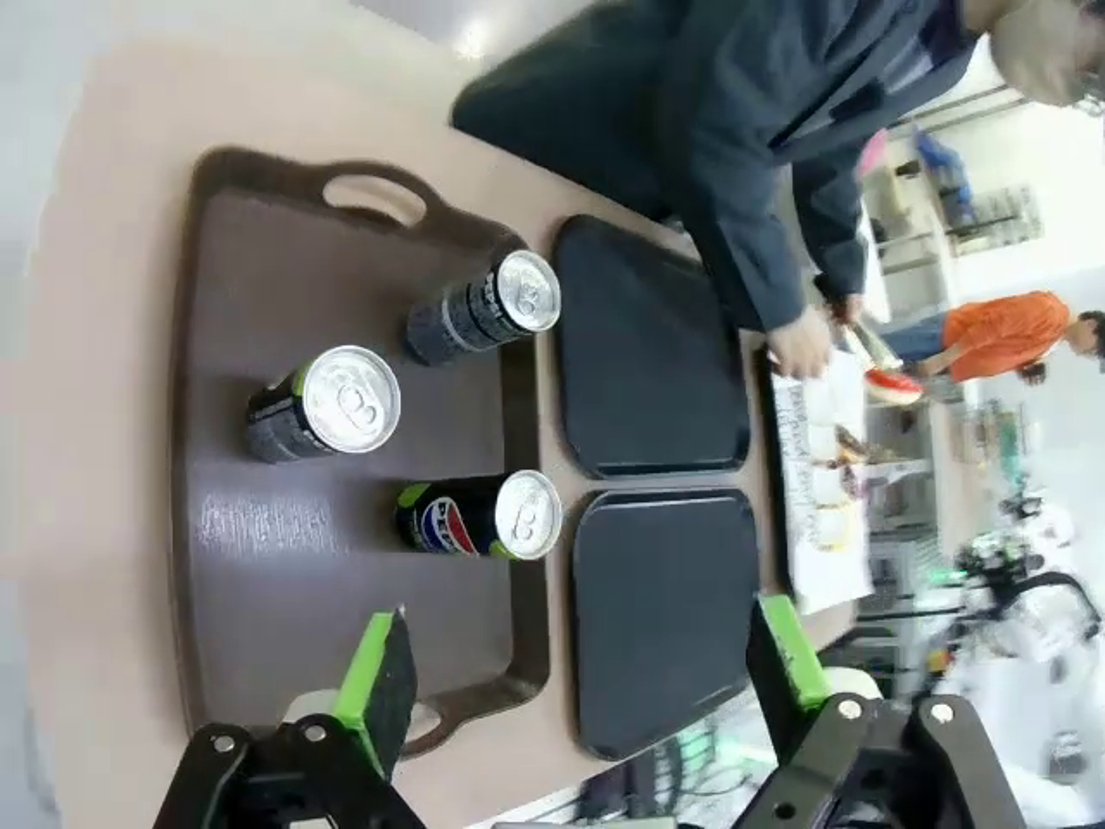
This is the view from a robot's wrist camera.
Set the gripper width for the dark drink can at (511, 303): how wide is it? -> About 46 millimeters.
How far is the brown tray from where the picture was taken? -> About 370 millimeters.
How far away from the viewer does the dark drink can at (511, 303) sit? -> About 372 millimeters.
